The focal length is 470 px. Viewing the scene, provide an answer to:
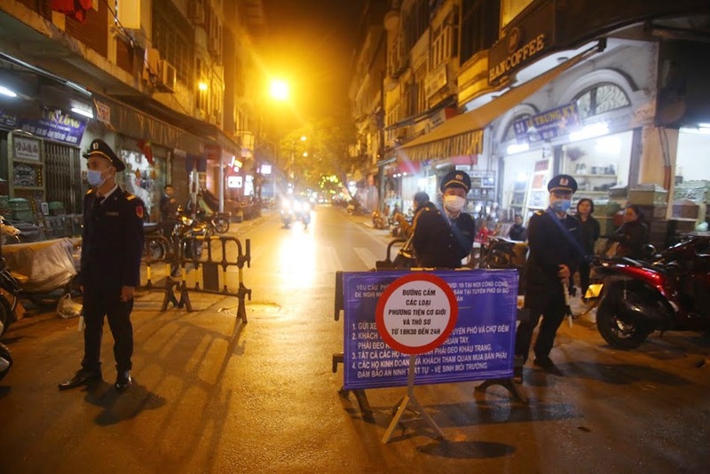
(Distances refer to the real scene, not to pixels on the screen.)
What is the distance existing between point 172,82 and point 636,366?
16628 mm

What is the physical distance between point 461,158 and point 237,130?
2238cm

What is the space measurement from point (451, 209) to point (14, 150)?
984 centimetres

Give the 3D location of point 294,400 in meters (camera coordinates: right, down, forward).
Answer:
(-0.57, 1.54, 4.41)

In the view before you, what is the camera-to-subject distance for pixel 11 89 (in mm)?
8391

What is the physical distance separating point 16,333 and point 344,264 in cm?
788

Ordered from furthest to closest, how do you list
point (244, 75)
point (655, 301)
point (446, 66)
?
point (244, 75), point (446, 66), point (655, 301)

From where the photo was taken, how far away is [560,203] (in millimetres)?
5348

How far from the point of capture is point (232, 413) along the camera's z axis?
4.12m

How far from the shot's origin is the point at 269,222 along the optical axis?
30688 millimetres

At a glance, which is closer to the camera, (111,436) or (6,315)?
(111,436)

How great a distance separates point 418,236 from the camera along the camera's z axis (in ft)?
16.1

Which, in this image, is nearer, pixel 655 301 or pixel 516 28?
pixel 655 301

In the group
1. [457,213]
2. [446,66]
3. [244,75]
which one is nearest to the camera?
[457,213]

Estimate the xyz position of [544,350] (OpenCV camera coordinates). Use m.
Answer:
(2.19, 1.31, 5.41)

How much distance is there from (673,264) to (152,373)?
21.5 feet

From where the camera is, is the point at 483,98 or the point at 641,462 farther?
the point at 483,98

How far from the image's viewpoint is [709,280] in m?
5.69

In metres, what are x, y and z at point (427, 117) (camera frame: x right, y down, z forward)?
(3.48, -5.75, 22.52)

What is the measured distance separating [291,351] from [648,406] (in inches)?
150

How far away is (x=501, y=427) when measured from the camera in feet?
13.1

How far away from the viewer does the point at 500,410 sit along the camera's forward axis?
4.33 metres

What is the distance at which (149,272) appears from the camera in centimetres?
876
